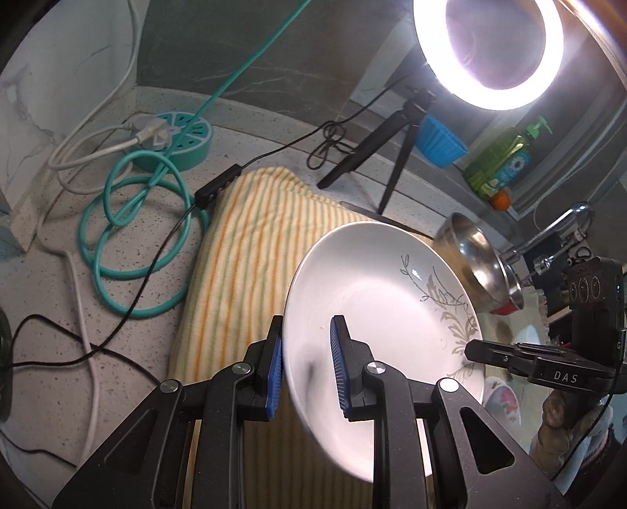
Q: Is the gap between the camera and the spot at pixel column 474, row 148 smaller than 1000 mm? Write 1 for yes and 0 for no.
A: 1
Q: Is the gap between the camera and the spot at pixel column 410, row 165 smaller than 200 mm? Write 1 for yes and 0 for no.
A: 0
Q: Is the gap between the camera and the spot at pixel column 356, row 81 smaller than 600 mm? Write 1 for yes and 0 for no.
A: 1
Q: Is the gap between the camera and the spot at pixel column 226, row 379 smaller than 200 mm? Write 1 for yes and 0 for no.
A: 1
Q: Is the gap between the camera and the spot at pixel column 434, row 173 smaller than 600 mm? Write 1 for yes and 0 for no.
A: 1
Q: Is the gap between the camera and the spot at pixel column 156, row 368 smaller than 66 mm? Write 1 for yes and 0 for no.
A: 0
